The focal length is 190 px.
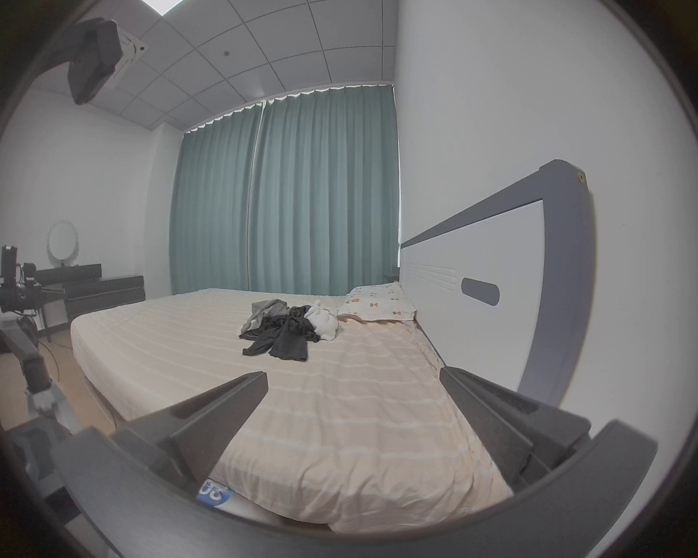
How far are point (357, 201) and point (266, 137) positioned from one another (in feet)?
4.815

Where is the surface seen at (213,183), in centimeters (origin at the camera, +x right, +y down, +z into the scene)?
(-183.0, -129.2, 204.5)

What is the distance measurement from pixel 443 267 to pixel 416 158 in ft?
2.552

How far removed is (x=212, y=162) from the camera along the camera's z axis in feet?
6.604

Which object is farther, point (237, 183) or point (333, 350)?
point (237, 183)

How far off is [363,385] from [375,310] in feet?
1.763

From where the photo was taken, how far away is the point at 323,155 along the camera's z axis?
1846 millimetres

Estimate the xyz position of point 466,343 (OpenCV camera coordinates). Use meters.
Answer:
(0.276, 0.150, 0.385)

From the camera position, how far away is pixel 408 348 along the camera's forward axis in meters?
0.675

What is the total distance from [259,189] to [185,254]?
1.541m

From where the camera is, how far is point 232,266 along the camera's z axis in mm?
2132

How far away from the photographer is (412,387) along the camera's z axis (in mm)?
440

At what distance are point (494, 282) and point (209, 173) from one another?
3.172 metres

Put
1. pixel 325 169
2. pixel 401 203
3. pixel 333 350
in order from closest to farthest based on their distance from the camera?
pixel 333 350 < pixel 401 203 < pixel 325 169

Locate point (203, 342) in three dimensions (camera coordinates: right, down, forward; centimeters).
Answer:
(-58.4, 25.6, 62.2)

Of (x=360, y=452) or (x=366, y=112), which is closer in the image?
(x=360, y=452)

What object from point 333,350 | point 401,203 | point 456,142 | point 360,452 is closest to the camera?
point 360,452

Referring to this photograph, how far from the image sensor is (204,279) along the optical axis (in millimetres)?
2230

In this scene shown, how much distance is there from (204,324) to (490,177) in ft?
4.005

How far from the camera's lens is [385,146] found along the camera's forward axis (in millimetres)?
1755

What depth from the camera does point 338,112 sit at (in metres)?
1.761

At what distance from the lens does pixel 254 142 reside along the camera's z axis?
6.268 ft

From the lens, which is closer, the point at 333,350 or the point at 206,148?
the point at 333,350
